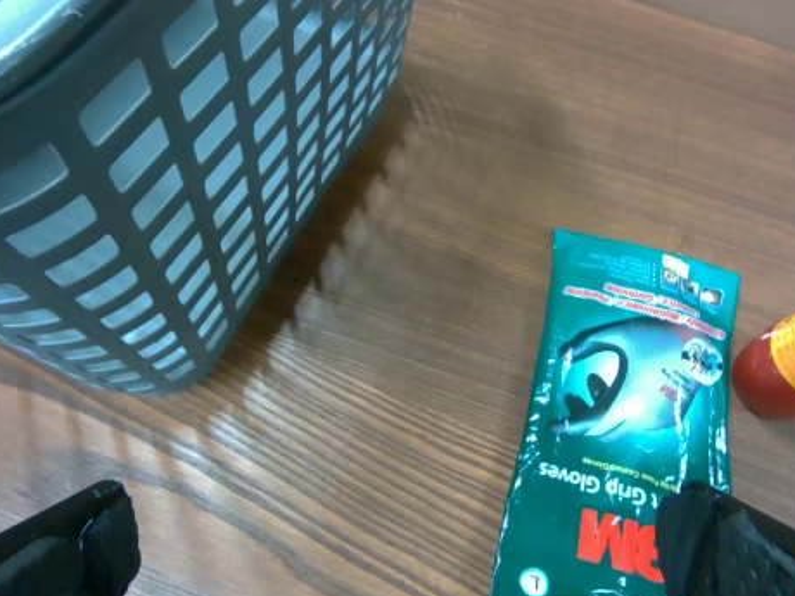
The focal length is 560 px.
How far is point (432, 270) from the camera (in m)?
0.42
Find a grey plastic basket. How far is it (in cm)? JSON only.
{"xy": [102, 152], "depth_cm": 16.3}
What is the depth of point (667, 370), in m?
0.37
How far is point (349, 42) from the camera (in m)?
0.30
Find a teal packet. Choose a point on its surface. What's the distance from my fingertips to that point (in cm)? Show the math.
Where the fingertips would meet: at (399, 510), depth ≈ 9.5 cm
Teal packet: at (624, 431), depth ≈ 35.5 cm
Forward = object depth − fingertip depth = 35.5 − 9.5 = 26.0 cm
Right of the fingertips ≈ 14.0 cm
Down from the fingertips ≈ 4.2 cm
Straight-line distance = √(forward² + right² + down²) = √(26.0² + 14.0² + 4.2²) = 29.8 cm
